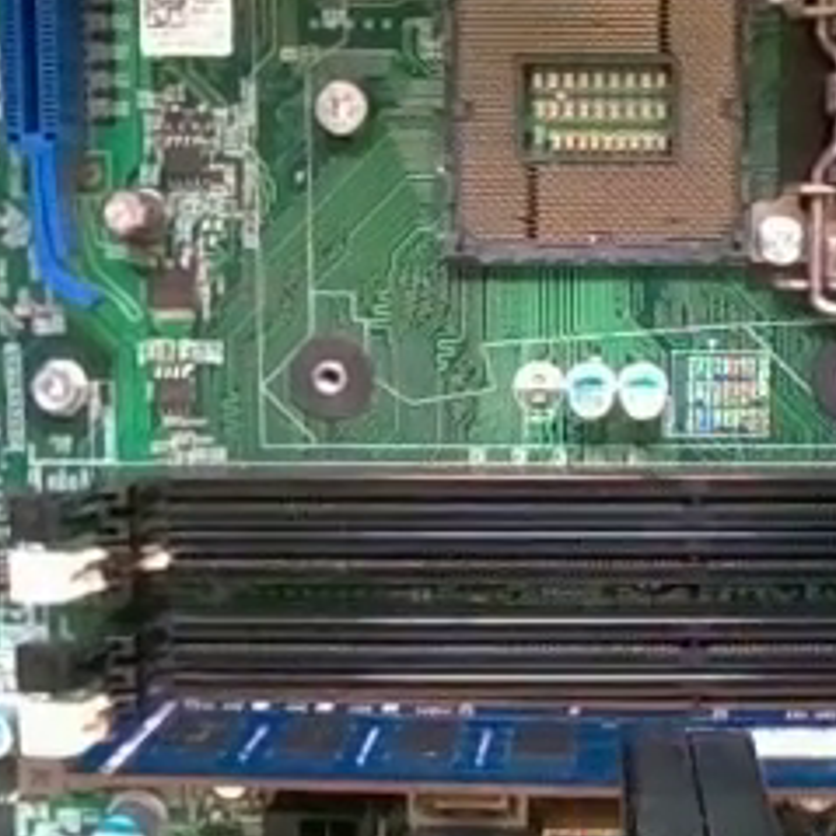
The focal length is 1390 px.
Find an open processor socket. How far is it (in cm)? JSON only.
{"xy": [596, 99], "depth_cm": 19.4}
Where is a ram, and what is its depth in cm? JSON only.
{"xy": [383, 739], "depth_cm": 18.8}
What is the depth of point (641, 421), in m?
0.197
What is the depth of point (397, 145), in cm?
19.5
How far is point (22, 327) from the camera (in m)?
0.198
